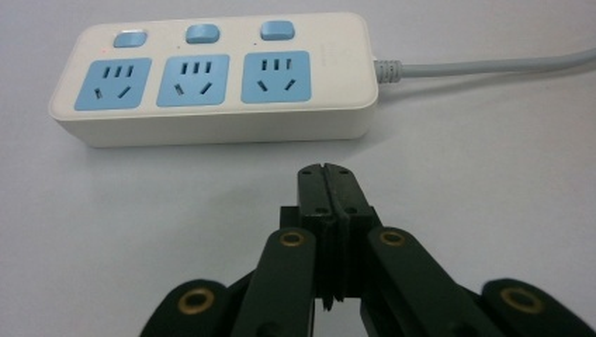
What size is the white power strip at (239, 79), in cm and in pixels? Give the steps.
Physical span ≈ 16.4 cm
Edges: (58, 86), (374, 74)
Apparent span = √((374 - 58)² + (86 - 74)²) = 316 px
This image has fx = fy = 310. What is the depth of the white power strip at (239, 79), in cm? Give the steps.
Depth = focal length × physical span / apparent span = 310 × 16.4 / 316 = 16.1 cm
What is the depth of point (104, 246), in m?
0.148
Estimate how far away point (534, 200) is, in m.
0.152
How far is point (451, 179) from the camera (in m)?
0.158
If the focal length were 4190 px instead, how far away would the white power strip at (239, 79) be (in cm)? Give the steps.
Depth = focal length × physical span / apparent span = 4190 × 16.4 / 316 = 217.5 cm
